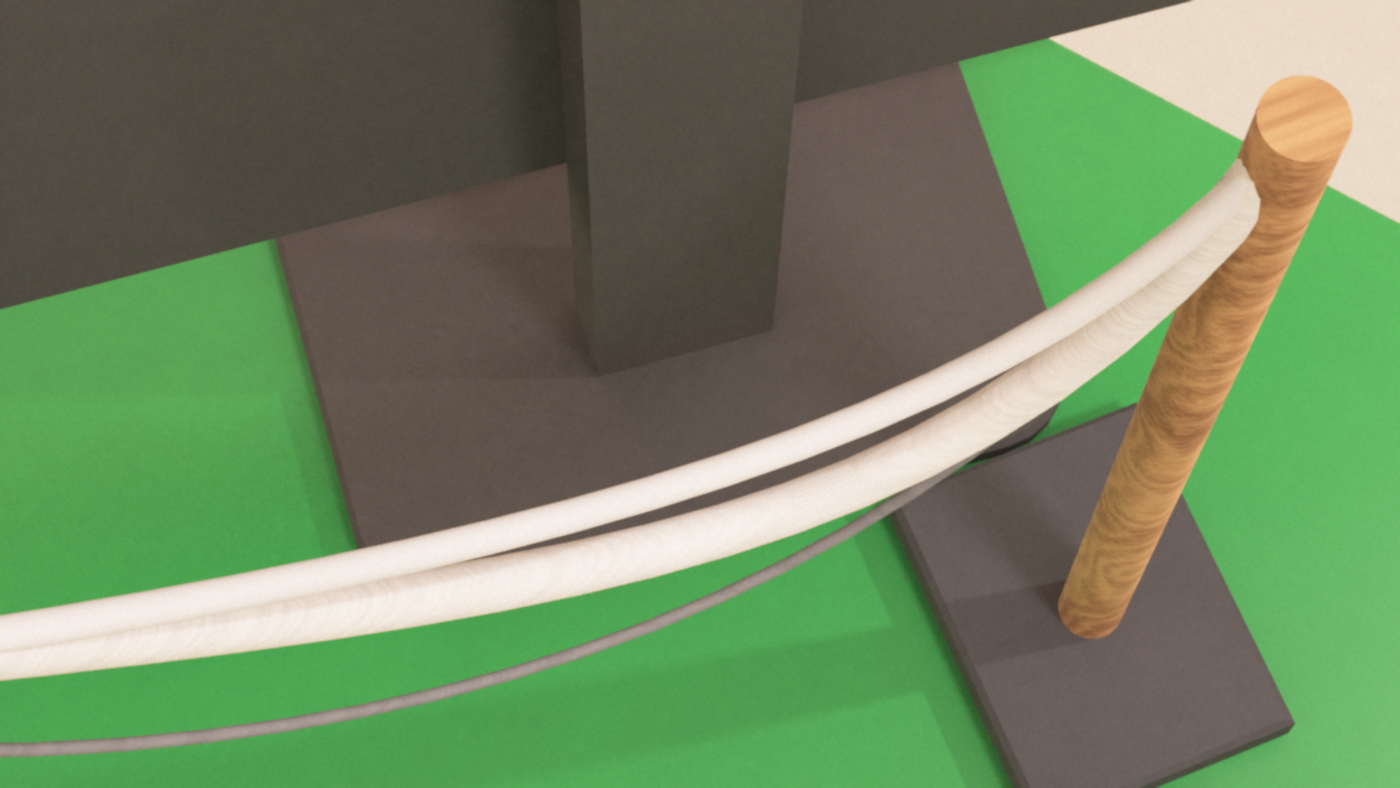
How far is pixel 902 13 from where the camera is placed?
841 mm

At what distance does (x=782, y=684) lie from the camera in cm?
92.5

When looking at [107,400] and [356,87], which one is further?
[107,400]

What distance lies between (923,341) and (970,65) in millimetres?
100

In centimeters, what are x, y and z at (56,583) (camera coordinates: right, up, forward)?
(-19.0, -5.6, 93.3)

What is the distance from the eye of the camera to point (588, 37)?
743 millimetres

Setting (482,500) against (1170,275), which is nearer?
(1170,275)

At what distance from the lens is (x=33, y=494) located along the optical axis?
0.943 m

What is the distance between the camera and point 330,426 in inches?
37.06

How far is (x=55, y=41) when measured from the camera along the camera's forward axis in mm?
727

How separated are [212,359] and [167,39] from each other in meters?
0.231

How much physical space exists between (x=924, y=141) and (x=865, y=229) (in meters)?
0.035

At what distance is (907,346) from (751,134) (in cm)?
15.2

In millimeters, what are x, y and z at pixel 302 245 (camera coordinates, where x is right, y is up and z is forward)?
(-121, 45, 962)

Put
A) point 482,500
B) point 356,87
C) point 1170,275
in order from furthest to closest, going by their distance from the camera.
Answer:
point 482,500 > point 356,87 > point 1170,275

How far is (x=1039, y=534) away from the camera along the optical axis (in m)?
0.926

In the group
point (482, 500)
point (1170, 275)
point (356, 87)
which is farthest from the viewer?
point (482, 500)

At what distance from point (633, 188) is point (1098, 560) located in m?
0.162

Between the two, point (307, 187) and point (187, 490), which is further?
point (187, 490)

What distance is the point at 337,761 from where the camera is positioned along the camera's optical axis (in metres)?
0.915

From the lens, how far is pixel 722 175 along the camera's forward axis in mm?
838

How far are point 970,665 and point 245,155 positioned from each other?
0.859 ft

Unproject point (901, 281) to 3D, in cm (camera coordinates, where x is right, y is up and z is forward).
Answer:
(6.1, 3.4, 96.0)
